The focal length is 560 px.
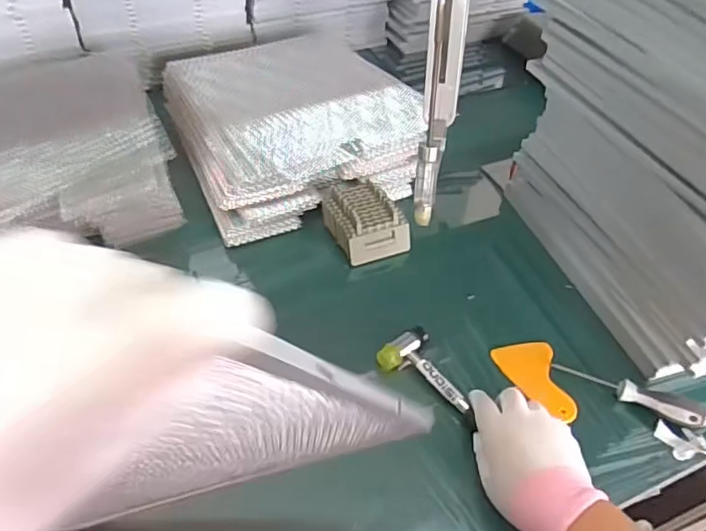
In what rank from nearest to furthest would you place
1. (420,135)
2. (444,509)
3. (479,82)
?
1. (444,509)
2. (420,135)
3. (479,82)

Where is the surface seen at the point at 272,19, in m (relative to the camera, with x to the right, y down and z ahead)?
(-0.145, -0.443, 1.008)

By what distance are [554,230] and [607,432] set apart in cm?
26.5

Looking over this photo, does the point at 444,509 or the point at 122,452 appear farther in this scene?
the point at 444,509

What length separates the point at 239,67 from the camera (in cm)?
87.6

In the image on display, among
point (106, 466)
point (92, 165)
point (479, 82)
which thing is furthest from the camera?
point (479, 82)

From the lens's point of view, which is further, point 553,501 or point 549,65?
point 549,65

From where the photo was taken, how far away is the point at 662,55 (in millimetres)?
492

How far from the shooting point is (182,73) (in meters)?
0.848

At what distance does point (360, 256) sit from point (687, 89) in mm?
394

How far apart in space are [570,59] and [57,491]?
24.01 inches

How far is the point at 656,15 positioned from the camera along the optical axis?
48.8 cm

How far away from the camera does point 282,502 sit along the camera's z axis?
27.88 inches

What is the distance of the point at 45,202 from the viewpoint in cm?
59.4

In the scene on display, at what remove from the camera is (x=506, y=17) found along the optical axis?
111.8cm

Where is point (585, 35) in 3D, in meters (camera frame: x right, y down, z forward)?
(0.235, -0.232, 0.565)

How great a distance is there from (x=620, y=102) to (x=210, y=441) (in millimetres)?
495

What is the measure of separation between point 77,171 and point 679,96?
59.5 cm

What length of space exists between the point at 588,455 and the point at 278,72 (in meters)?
0.711

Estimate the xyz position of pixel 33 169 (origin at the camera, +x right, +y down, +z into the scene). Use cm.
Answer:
(-34.6, -10.4, 60.6)

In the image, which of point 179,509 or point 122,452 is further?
point 179,509

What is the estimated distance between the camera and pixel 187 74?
84.7cm

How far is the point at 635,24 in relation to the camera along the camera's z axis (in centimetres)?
51.1
